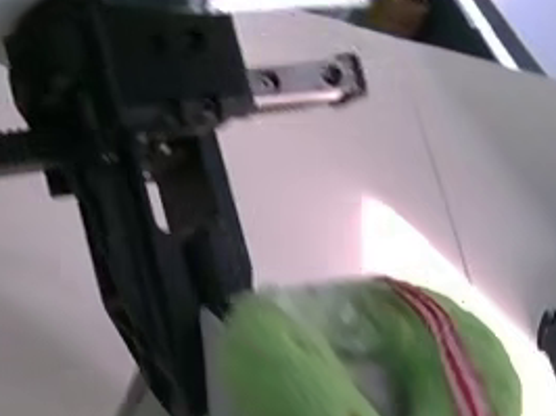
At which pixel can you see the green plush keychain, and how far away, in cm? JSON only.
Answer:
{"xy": [364, 406], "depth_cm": 11.1}

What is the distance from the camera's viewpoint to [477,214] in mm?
532

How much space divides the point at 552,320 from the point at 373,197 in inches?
15.78

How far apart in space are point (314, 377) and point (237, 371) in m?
0.011

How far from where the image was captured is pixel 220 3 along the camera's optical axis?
0.409ft

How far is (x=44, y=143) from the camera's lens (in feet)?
0.616

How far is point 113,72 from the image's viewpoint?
172 mm

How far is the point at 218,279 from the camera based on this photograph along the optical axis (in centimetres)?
18.0

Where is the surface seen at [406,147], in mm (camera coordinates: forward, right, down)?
(557, 82, -38)

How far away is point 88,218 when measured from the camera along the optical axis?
185 mm

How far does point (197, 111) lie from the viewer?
0.604 ft

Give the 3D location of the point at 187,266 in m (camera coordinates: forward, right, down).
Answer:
(0.180, -0.020, 0.013)

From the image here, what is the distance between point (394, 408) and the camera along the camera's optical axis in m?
0.115

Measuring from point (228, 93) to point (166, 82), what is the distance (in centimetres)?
1.7
